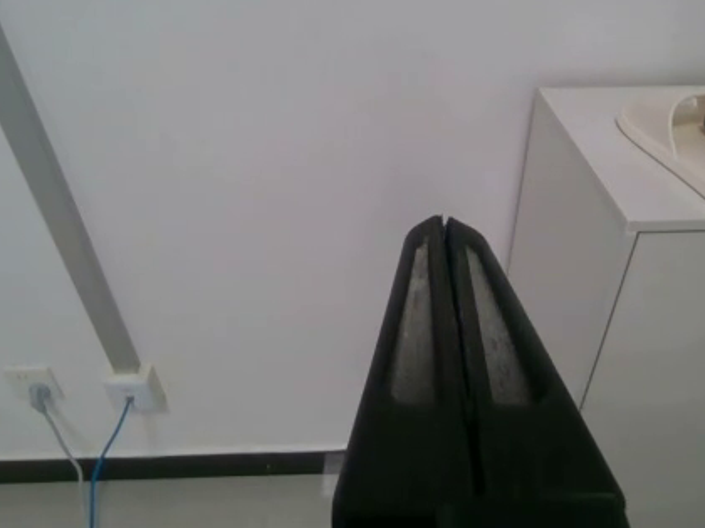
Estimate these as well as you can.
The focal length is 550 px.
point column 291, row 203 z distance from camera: 596 mm
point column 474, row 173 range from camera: 575 mm
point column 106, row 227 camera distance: 616 mm
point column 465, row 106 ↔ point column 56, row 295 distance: 516 mm
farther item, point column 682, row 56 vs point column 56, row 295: point column 56, row 295
